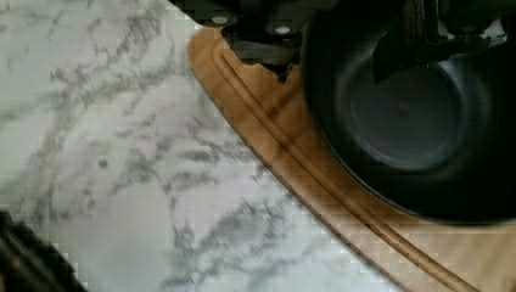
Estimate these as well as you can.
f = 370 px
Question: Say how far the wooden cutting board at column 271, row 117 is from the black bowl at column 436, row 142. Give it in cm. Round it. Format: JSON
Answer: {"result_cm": 12}

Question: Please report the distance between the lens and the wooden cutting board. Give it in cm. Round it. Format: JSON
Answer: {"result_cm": 27}

